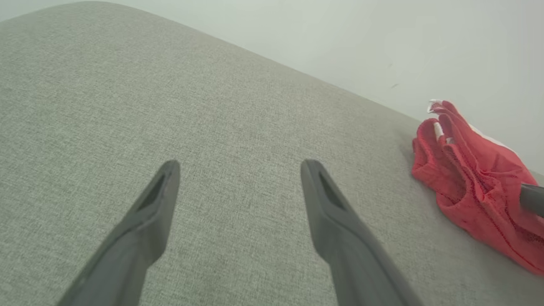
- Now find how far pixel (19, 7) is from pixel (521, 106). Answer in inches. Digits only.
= 44.8
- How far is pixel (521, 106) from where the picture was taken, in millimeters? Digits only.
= 677
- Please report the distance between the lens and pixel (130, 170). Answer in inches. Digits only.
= 8.0
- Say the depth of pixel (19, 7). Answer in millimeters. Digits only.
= 632
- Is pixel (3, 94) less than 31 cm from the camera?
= Yes
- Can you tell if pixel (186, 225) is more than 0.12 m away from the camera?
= Yes
